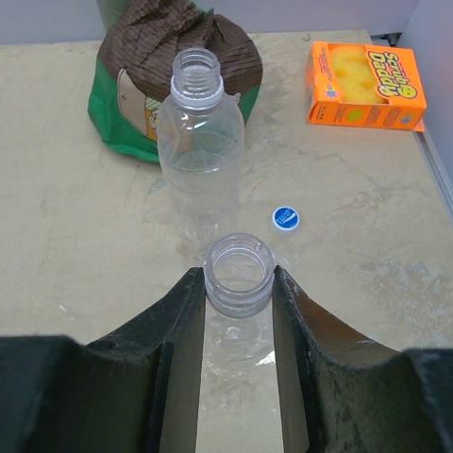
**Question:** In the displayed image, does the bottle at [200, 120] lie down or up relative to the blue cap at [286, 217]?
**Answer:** up

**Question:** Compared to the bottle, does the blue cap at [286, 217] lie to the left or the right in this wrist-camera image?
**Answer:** right

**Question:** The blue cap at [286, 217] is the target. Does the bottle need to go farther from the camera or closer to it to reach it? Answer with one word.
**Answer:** farther

